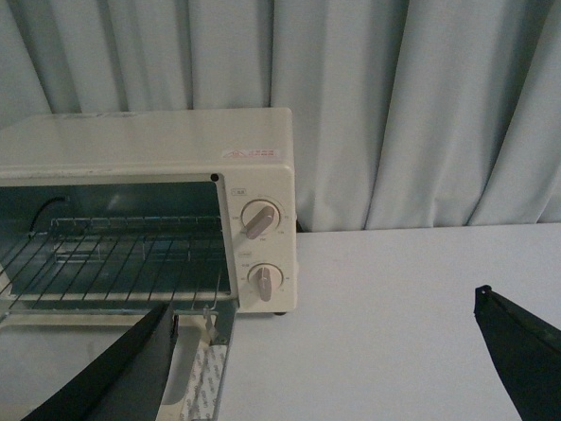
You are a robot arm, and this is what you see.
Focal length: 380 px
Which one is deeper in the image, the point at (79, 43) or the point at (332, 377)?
point at (79, 43)

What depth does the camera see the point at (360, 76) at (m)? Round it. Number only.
0.46

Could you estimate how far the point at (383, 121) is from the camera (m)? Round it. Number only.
0.50

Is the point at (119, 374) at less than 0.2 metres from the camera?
Yep.

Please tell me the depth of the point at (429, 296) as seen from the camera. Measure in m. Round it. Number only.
0.47

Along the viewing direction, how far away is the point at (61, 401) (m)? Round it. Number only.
0.07

